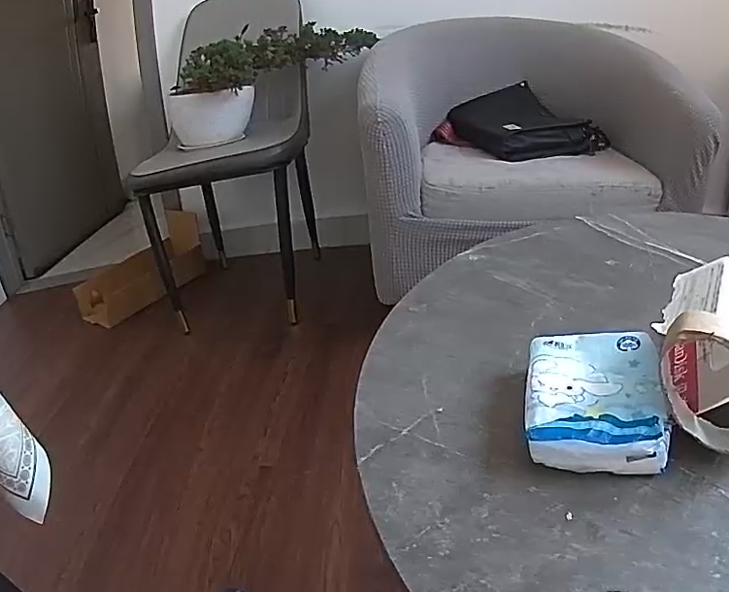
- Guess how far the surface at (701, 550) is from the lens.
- 16.5 centimeters.
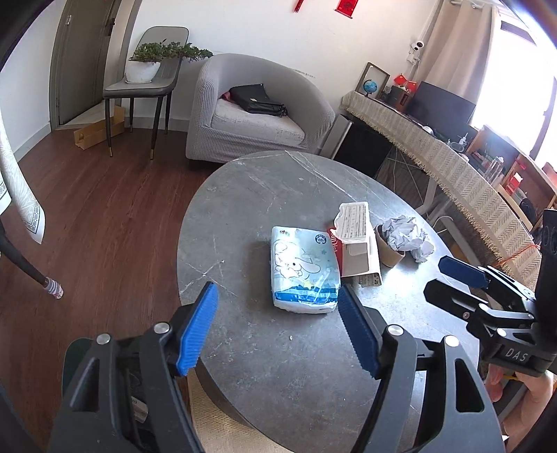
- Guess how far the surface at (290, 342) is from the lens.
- 14.0 centimeters.
